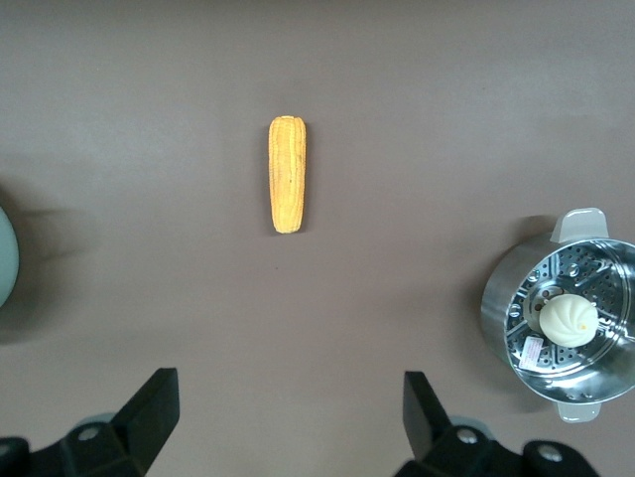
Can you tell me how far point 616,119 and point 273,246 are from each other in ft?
1.734

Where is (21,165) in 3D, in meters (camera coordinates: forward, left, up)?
(0.531, 0.418, 0.104)

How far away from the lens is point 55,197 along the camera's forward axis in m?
0.540

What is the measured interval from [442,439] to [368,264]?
0.469 metres

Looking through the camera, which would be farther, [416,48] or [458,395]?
[458,395]

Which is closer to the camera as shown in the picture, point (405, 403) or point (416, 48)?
point (405, 403)

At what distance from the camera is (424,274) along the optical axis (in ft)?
1.893

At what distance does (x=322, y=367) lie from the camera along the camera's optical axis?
1.955 feet

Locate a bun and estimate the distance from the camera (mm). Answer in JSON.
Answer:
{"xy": [567, 318], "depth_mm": 549}

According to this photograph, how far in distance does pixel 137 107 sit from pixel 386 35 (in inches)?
14.00

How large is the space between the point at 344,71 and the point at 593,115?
0.364 metres

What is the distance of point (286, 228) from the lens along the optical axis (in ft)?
1.715

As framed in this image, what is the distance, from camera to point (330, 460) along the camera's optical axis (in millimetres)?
623

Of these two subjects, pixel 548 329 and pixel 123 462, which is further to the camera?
pixel 548 329

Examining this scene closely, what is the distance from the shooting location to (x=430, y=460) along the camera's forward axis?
0.094m

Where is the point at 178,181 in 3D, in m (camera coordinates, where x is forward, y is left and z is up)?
(0.543, 0.201, 0.083)

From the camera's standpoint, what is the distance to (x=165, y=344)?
1.907ft

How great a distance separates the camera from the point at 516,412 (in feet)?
2.032
